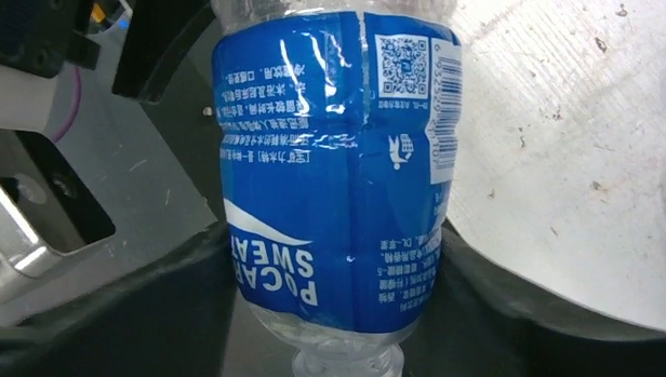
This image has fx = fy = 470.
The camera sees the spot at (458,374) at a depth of 9.4 centimeters.
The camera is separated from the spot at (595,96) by 31.4 centimeters.
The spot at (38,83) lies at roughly 11.7 centimeters from the camera.
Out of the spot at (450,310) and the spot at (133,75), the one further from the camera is the spot at (133,75).
